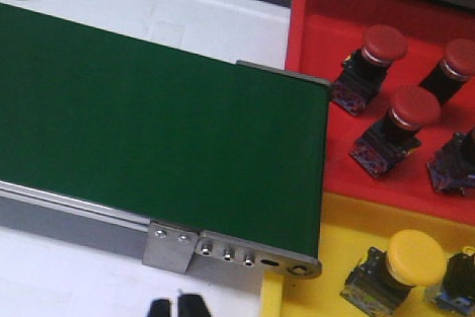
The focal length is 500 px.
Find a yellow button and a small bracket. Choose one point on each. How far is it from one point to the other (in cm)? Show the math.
Yellow button: at (416, 262), depth ≈ 31.6 cm
Small bracket: at (169, 249), depth ≈ 34.3 cm
Difference across the image ≈ 15.5 cm
Depth difference = 34.3 - 31.6 = 2.7 cm
Total distance = √(difference across the image² + depth difference²) = √(15.5² + 2.7²) = 15.7 cm
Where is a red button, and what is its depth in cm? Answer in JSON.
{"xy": [466, 57], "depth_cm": 41.5}
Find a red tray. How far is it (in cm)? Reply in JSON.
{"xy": [333, 11], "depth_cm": 52.4}
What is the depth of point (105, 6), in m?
0.501
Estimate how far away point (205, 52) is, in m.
0.487
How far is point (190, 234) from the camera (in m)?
0.320
